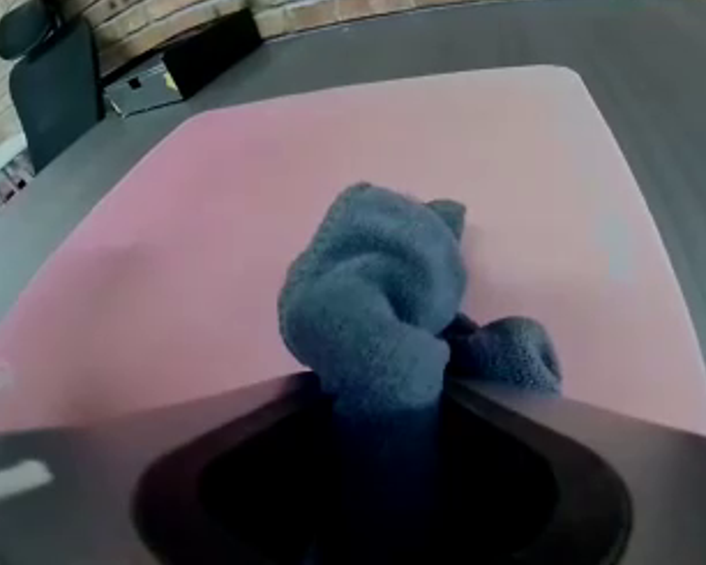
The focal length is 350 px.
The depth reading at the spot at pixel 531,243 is 14.6 centimeters.
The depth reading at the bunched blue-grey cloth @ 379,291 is 10.6 centimeters.
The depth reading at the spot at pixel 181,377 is 16.3 centimeters.
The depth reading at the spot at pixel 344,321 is 9.9 centimeters.
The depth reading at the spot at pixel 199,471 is 5.7 centimeters.
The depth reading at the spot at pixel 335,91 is 31.9 centimeters.
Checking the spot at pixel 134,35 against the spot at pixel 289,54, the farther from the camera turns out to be the spot at pixel 134,35.
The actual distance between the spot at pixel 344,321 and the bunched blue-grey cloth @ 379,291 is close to 1.5 centimeters.
